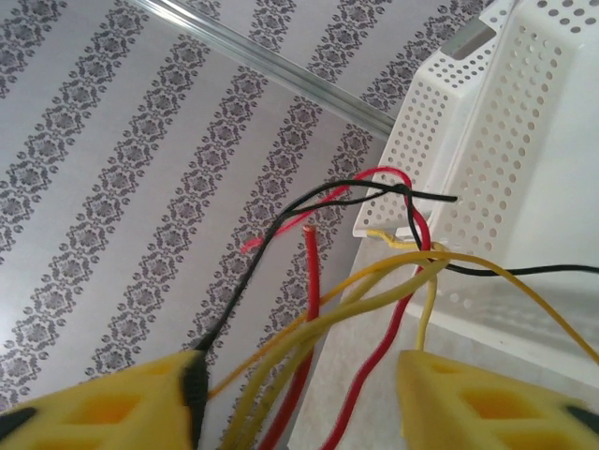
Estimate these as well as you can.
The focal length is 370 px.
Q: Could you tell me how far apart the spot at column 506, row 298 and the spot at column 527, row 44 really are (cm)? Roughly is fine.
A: Somewhere around 26 cm.
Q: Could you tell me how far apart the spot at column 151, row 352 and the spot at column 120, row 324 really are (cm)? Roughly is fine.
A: Somewhere around 7 cm.
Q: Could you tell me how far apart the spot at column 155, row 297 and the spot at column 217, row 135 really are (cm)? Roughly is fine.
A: Somewhere around 34 cm.
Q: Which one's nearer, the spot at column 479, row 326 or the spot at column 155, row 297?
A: The spot at column 479, row 326 is closest.
